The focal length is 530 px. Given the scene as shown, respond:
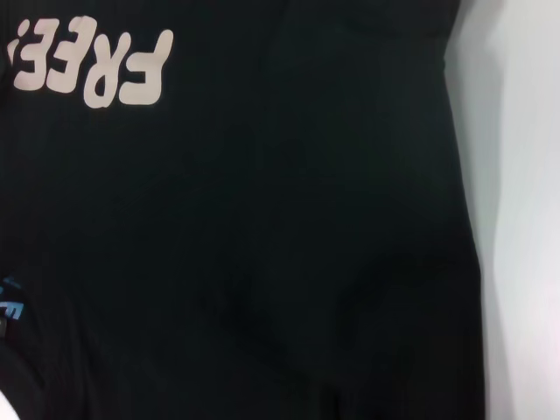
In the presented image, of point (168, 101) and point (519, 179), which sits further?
point (168, 101)

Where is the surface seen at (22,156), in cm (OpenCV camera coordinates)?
(-18.2, -3.8, 37.1)

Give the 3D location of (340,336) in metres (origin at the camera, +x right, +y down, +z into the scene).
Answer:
(0.024, 0.054, 0.231)

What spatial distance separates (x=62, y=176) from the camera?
1.128 ft

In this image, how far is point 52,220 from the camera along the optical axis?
0.339m

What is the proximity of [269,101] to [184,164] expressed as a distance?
2.40 inches

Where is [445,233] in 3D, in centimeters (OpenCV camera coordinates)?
(6.5, 0.9, 21.5)

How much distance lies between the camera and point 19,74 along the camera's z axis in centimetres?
39.3

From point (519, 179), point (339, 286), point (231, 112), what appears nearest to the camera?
point (519, 179)

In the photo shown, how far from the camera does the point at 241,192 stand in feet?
0.885

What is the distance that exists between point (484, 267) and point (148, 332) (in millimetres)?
173

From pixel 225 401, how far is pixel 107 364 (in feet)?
0.259

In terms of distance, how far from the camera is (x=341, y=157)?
0.244 metres

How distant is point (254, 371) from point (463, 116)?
147 millimetres

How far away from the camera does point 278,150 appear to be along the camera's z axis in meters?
0.263

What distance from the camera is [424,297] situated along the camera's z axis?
0.215 metres

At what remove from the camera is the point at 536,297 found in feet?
0.640

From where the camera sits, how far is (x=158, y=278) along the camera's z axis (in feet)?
0.938

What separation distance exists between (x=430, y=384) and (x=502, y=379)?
0.027m

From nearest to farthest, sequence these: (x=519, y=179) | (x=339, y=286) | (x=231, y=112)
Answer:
(x=519, y=179)
(x=339, y=286)
(x=231, y=112)

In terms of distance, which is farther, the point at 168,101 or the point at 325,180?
the point at 168,101

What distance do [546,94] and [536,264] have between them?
0.066 m

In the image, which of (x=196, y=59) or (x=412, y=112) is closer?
(x=412, y=112)
